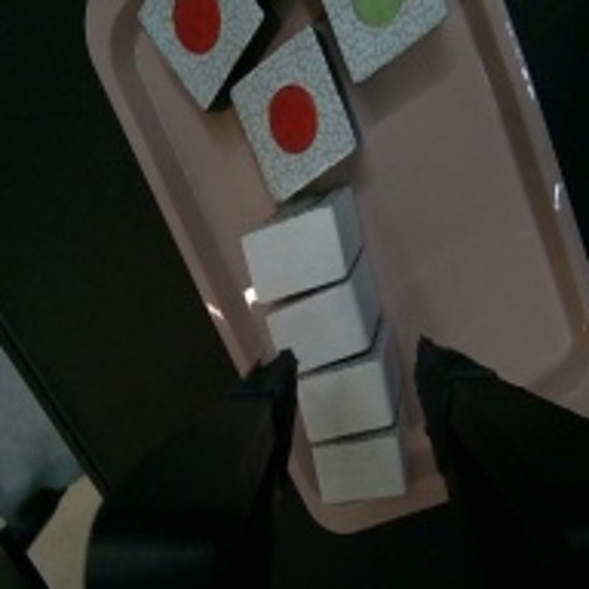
<question>What distance is the pink tray at pixel 523,213 from the camera at? I need it in mm. Roughly is fine.</question>
<answer>196 millimetres</answer>
<question>Please give distance of the spot at 108,280 from the pink tray at pixel 523,213. I need it in mm. Roughly is fine.</question>
<answer>200 millimetres</answer>
<question>Which is the more distant of the spot at 108,280 and the spot at 553,75?</question>
<answer>the spot at 108,280</answer>
<question>delta depth the spot at 145,421 vs the spot at 296,84? I need it in mm. Roughly is fine.</question>
<answer>79 millimetres</answer>
<question>What's the range from the camera to the spot at 434,118? I need it in mm. Roughly is fine.</question>
<answer>199 millimetres</answer>
<question>Guess how far the spot at 345,145 is from the lens. I need it in mm. Roughly is fine.</question>
<answer>185 millimetres</answer>
<question>What's the distance from my viewpoint to the spot at 19,204? I need it in mm. Roughly is fine.</question>
<answer>258 millimetres</answer>
